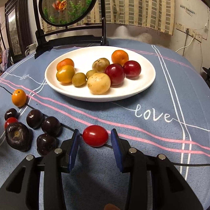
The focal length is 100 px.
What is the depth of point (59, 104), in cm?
17.3
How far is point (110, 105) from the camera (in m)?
0.16
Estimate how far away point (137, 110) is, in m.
0.15
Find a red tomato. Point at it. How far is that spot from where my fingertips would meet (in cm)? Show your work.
Where the fingertips would meet: pixel (96, 134), depth: about 12.9 cm
Red tomato: pixel (95, 136), depth: about 11.0 cm
Ahead = object depth - fingertip depth = 11.0 - 12.9 = -1.9 cm
Right of the fingertips: about -0.1 cm
Down from the fingertips: about -0.3 cm
Distance = sqrt(ahead^2 + right^2 + down^2) = sqrt((-1.9)^2 + (-0.1)^2 + (-0.3)^2) = 1.9 cm
